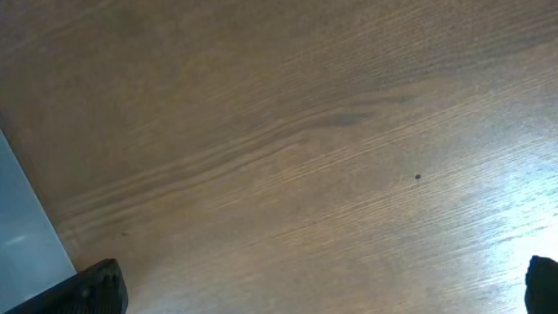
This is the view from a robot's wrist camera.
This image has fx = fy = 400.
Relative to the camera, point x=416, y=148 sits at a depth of thirty-four centimetres.
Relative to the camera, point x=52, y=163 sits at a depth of forty centimetres.
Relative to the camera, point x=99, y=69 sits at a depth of thirty-seven centimetres.
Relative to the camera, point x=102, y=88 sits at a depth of thirty-seven centimetres.
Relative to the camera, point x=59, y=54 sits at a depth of thirty-seven centimetres.
